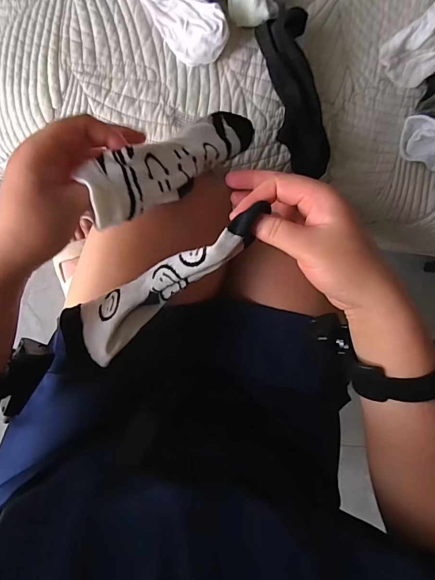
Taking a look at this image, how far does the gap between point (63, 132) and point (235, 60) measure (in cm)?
24.4

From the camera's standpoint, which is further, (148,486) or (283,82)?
(283,82)

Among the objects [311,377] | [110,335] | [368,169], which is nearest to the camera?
[110,335]

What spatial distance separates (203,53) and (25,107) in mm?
205

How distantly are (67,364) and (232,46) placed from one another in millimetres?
384

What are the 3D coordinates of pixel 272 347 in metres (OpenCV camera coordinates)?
(0.060, 0.065, 0.415)

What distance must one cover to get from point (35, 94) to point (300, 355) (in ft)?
1.34

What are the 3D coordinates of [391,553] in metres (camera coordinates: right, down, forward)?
(0.118, 0.180, 0.254)

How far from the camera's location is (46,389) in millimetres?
378

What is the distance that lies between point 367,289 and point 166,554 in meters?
0.22

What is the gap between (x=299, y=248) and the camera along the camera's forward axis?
290 millimetres

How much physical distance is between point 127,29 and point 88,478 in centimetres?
44.8

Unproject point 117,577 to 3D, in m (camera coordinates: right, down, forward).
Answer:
(-0.054, 0.155, 0.190)

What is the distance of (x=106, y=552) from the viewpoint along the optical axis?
20.1 centimetres

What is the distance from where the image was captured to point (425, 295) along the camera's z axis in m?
1.01

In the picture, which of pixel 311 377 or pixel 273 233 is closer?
pixel 273 233

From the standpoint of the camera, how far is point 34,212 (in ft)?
0.86

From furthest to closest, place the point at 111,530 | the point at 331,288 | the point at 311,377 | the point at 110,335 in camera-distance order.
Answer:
the point at 311,377
the point at 110,335
the point at 331,288
the point at 111,530

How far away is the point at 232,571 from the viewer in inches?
8.32

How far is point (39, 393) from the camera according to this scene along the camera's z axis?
382 millimetres

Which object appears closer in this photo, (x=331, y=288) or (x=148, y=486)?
(x=148, y=486)

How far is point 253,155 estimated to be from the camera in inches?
17.66

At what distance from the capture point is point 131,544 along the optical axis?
0.676ft
